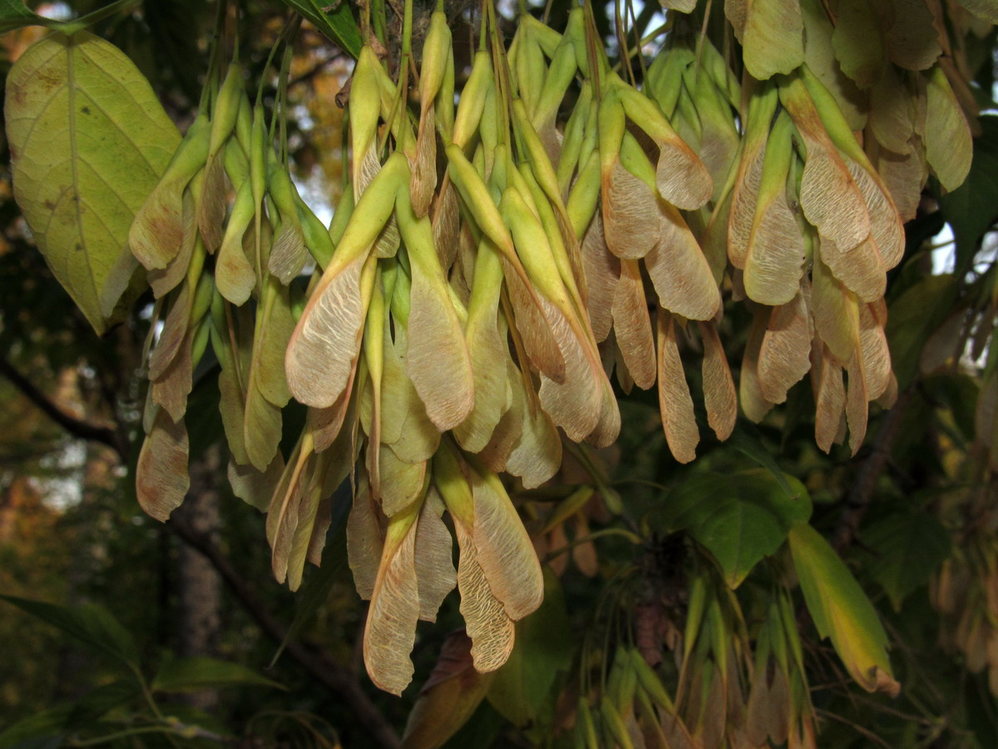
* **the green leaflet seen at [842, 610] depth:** 30 cm.
